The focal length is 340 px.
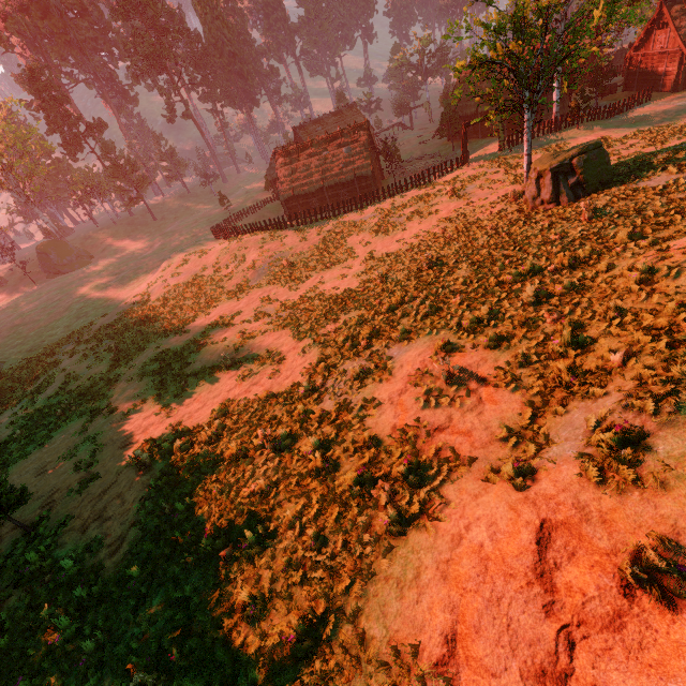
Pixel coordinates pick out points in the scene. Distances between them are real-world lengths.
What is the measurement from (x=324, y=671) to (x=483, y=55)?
2544 cm

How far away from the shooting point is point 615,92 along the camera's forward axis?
42812 mm

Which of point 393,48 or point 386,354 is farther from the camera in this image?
point 393,48

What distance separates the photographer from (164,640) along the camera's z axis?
645 cm

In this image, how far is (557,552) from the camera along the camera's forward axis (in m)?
4.45

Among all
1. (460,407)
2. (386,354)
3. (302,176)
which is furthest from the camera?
(302,176)

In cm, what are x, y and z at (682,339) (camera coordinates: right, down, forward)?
(520, -6, 525)

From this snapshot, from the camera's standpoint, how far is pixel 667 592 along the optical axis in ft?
12.1

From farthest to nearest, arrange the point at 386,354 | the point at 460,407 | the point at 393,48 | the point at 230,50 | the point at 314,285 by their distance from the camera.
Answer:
the point at 393,48 > the point at 230,50 > the point at 314,285 > the point at 386,354 > the point at 460,407

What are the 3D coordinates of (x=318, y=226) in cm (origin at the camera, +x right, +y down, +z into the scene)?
(-230, -1108, 3269)

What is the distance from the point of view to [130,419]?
16.1 meters

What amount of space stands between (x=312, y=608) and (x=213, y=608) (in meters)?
2.32

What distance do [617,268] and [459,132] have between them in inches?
1897

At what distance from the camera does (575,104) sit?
32.2m

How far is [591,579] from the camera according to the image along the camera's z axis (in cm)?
412

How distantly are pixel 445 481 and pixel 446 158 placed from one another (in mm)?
50481

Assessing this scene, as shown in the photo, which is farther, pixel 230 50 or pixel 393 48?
pixel 393 48

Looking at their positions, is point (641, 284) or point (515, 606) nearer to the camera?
point (515, 606)

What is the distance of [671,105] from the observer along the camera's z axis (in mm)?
33062

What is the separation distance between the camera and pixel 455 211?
80.9 feet

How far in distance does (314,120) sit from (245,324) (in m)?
52.2

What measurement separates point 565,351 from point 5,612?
15190 millimetres

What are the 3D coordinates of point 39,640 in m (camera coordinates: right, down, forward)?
(-6.84, 6.69, 7.72)
